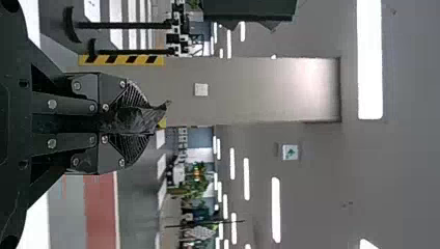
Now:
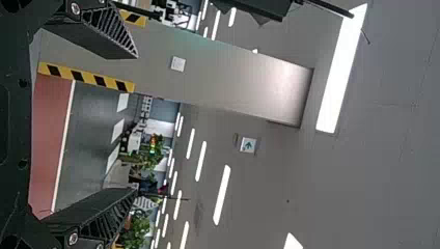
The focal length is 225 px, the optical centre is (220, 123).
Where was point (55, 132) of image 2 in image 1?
[107, 179]
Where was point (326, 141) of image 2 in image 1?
[375, 129]
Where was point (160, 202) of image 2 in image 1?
[216, 229]
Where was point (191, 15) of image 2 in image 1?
[204, 42]
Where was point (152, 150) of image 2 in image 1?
[196, 178]
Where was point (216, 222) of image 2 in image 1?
[276, 240]
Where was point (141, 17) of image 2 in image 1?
[158, 56]
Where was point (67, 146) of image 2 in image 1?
[120, 191]
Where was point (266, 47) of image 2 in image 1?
[283, 50]
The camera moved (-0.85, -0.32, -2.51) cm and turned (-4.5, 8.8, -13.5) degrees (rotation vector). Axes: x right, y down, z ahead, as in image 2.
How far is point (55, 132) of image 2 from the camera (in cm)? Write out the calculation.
Match in image 1: (107, 179)
Lens distortion: small
Without the rotation = (107, 179) rotated by (4.5, -8.8, 13.5) degrees = (53, 131)
Parallax in x = 53 - 55 = -2 px, too small to triangulate
Estimated depth ≈ 254.3 cm
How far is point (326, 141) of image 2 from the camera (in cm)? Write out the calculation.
Match in image 1: (375, 129)
Lens distortion: small
Without the rotation = (375, 129) rotated by (4.5, -8.8, 13.5) degrees = (325, 141)
Parallax in x = 325 - 326 = -1 px, too small to triangulate
Estimated depth ≈ 221.6 cm
